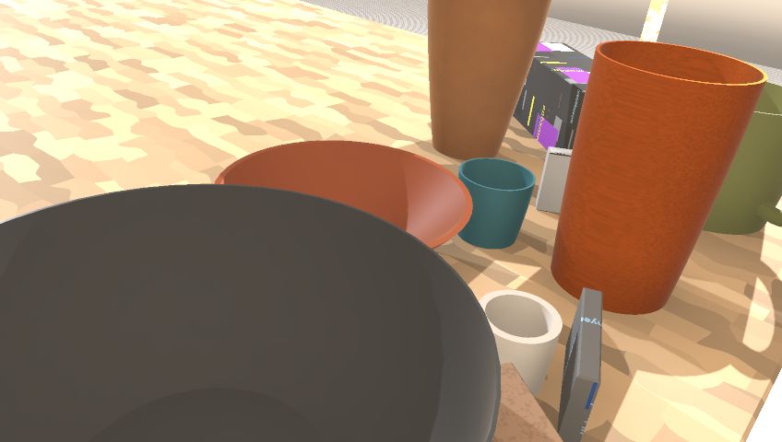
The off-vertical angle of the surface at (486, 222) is 6°.
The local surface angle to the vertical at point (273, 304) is 38°.
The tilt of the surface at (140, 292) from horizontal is 53°.
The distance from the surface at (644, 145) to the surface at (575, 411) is 12 cm.
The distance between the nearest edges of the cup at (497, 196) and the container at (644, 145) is 2 cm.
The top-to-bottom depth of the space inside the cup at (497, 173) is 4 cm.
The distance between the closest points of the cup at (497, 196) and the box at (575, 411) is 8 cm.
